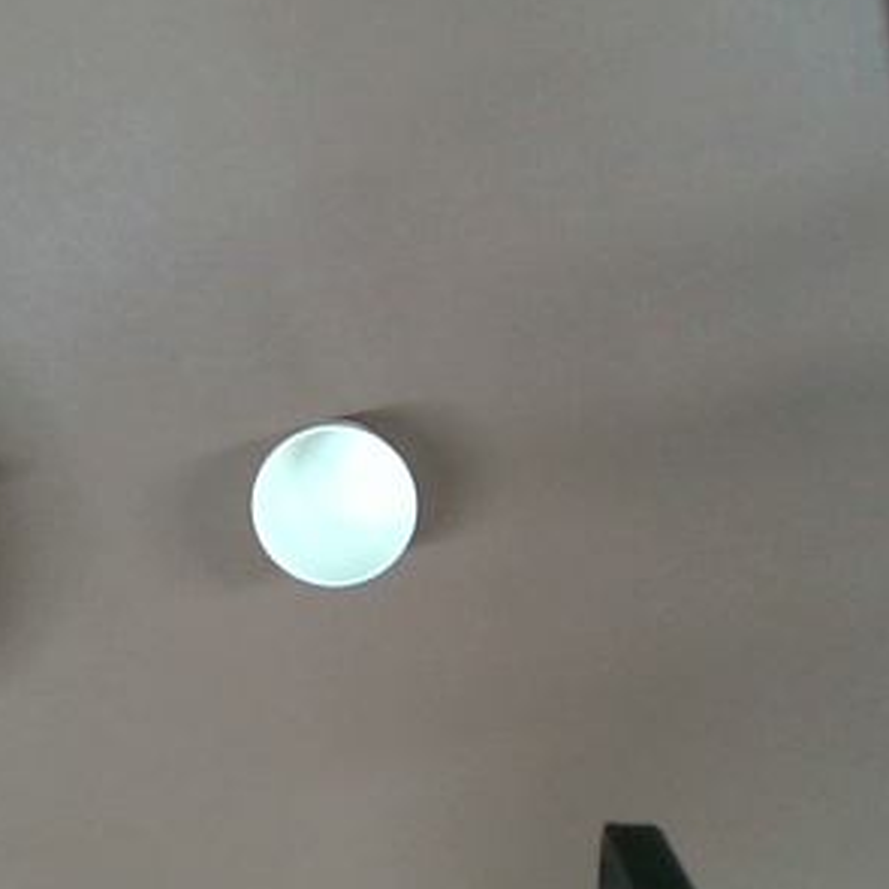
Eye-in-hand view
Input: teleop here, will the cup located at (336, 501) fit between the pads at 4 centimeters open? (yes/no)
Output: no
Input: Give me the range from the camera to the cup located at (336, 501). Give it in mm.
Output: It's about 546 millimeters away.
